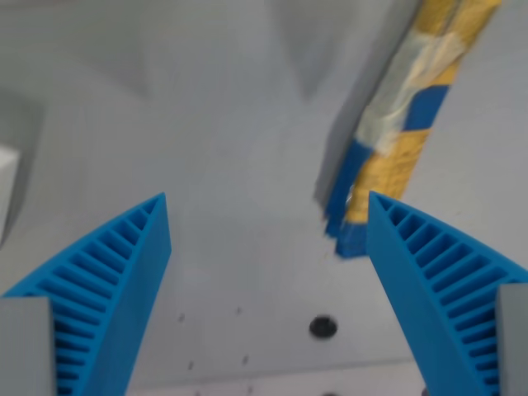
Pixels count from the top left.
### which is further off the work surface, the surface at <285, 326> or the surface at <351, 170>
the surface at <351, 170>

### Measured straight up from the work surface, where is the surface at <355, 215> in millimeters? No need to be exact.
roughly 33 mm

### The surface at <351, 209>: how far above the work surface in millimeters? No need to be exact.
roughly 33 mm

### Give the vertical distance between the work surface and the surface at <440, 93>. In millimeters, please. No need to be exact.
roughly 15 mm

